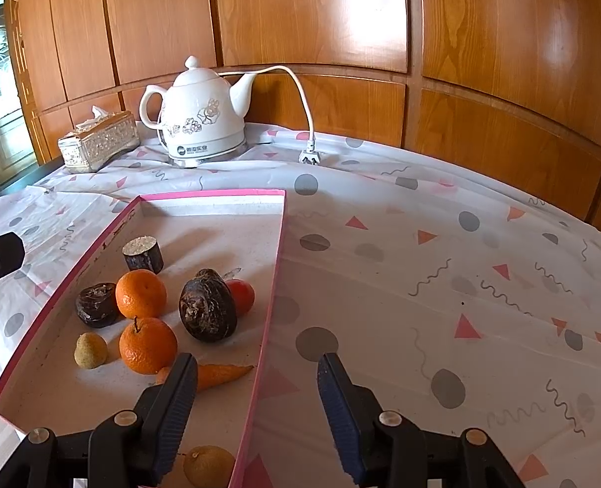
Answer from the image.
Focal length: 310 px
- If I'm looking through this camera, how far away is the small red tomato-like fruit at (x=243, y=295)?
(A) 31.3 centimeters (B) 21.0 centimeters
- B
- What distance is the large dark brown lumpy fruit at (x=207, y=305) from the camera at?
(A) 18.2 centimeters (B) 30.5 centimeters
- A
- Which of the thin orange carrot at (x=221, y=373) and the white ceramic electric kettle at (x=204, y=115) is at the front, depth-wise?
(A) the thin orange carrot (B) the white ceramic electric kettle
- A
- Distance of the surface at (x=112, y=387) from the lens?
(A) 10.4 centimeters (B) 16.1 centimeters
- B
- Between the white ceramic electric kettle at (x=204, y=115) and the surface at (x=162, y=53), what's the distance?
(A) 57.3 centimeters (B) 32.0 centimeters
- B
